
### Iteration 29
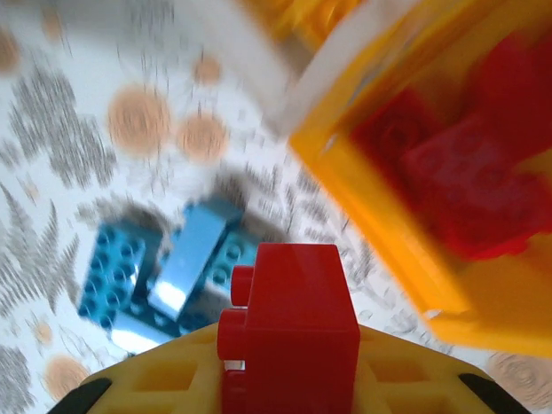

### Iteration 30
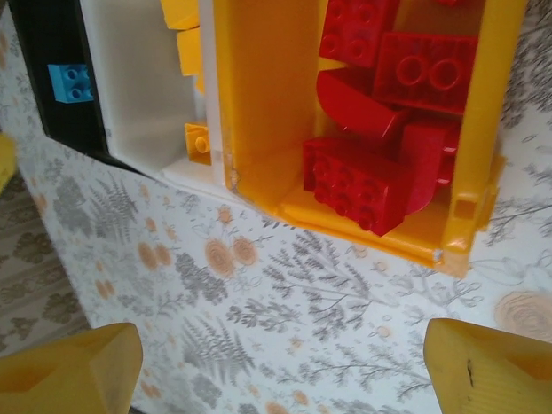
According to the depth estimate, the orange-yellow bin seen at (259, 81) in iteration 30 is 17.8 centimeters from the camera.
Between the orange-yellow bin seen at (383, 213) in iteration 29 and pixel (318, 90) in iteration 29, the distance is 6.0 centimeters.
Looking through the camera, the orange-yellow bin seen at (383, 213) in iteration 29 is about 14.4 centimeters away.
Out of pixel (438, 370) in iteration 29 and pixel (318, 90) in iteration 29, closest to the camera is pixel (438, 370) in iteration 29.
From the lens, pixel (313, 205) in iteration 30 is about 20.7 centimeters away.
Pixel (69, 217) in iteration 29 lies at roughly 22.7 centimeters from the camera.
